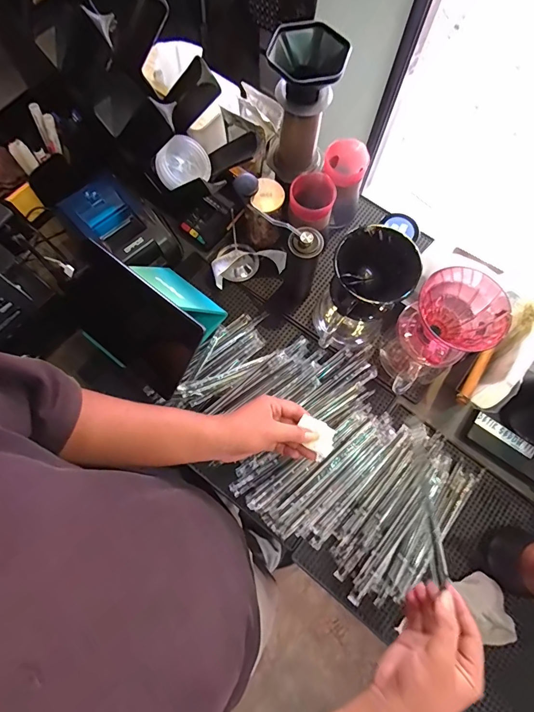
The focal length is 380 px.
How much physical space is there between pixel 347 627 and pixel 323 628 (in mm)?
80

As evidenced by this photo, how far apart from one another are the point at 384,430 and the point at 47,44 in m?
0.794

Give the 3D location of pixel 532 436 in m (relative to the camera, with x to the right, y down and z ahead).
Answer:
(0.404, 0.123, 0.576)

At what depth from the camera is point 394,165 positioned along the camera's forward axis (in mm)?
1829

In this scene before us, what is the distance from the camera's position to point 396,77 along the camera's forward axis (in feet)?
4.151

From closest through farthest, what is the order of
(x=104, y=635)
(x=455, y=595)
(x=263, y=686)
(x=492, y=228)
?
1. (x=104, y=635)
2. (x=455, y=595)
3. (x=263, y=686)
4. (x=492, y=228)

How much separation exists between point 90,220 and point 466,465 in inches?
28.25

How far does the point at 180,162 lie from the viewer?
25.97 inches

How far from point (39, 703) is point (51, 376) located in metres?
0.269

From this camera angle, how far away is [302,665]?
1189mm

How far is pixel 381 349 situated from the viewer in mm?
645

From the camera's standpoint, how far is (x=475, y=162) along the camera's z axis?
1.903 m

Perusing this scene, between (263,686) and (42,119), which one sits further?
(263,686)

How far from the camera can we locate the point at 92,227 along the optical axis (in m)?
0.604

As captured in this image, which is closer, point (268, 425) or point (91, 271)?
point (268, 425)

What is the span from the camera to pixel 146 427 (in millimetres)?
418

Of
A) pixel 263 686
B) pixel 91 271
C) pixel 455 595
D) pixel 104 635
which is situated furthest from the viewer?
pixel 263 686

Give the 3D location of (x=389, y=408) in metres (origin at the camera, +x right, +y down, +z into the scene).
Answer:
(0.201, 0.087, 0.623)

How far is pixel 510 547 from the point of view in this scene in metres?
0.527

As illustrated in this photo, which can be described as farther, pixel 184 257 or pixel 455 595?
pixel 184 257

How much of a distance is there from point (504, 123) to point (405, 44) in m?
1.274

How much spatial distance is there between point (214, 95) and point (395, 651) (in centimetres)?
73.2

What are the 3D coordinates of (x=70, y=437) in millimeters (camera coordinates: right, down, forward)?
(-202, 84, 389)
